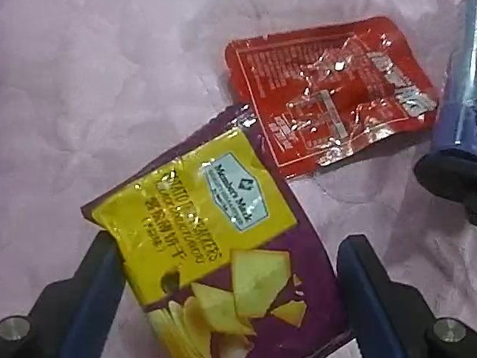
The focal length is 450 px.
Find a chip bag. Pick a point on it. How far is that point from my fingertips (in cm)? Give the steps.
Where the fingertips would meet: at (228, 239), depth ≈ 13.1 cm
Chip bag: at (222, 277), depth ≈ 9.7 cm
Ahead = object depth - fingertip depth = 9.7 - 13.1 = -3.4 cm
Right of the fingertips ≈ -0.1 cm
Down from the fingertips ≈ 0.0 cm
Total distance = √(ahead² + right² + down²) = √((-3.4)² + (-0.1)² + 0.0²) = 3.4 cm
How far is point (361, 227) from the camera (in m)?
0.157
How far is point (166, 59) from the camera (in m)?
0.185
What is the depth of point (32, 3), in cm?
19.5
